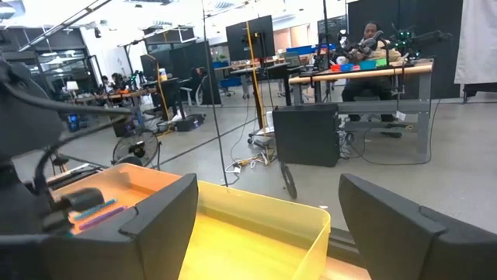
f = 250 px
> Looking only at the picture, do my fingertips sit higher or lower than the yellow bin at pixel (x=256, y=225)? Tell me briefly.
The fingertips are higher in the picture.
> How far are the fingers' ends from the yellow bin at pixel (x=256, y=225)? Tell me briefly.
The distance separating the yellow bin at pixel (x=256, y=225) from the fingertips is 29.7 cm.
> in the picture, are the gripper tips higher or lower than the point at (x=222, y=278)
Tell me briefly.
In the picture, the gripper tips appear higher than the point at (x=222, y=278).
